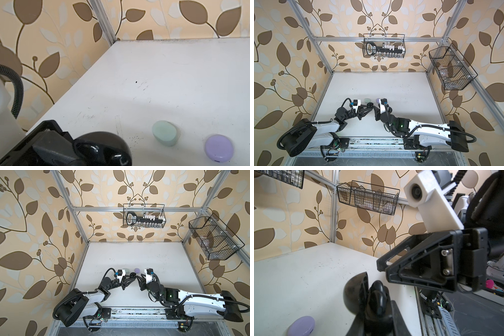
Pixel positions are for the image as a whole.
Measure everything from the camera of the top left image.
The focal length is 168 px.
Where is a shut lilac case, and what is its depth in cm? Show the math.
Position in the image: (219, 149)
Edges: (216, 161), (222, 135)
Apparent span = √((222 - 216)² + (161 - 135)²) = 27 px
Physical span ≈ 4.8 cm
Depth = focal length × physical span / apparent span = 168 × 4.8 / 27 = 29.9 cm
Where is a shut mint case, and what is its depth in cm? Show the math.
Position in the image: (165, 133)
Edges: (152, 126), (178, 139)
Apparent span = √((178 - 152)² + (139 - 126)²) = 29 px
Physical span ≈ 6.1 cm
Depth = focal length × physical span / apparent span = 168 × 6.1 / 29 = 35.3 cm
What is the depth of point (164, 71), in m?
0.55
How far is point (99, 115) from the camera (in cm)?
49.3
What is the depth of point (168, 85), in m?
0.50
